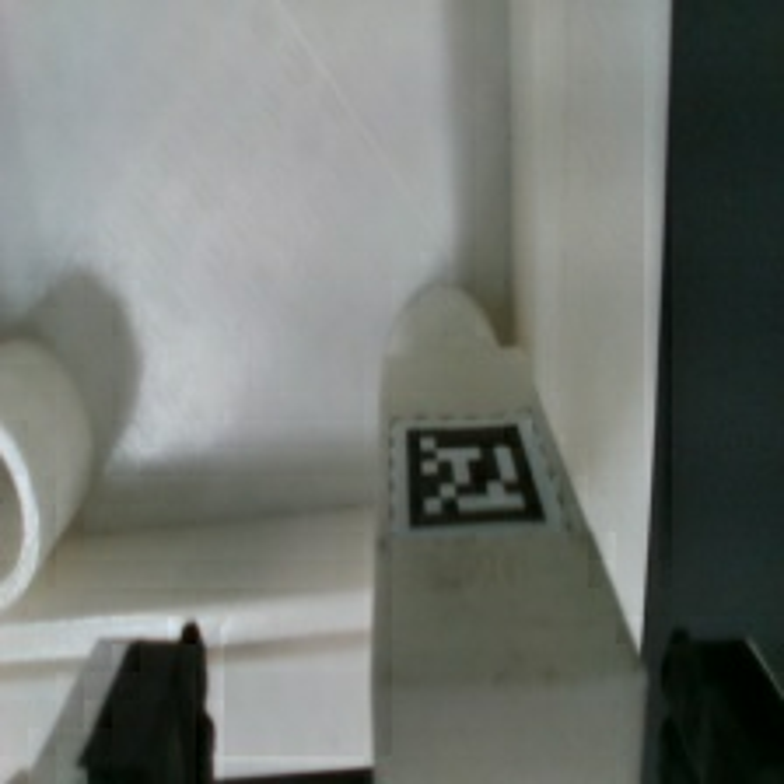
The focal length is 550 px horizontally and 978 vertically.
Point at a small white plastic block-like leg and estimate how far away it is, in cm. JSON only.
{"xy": [505, 649], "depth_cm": 6.7}
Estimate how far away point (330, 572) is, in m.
0.139
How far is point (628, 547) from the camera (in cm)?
13.1
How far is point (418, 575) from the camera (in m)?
0.076
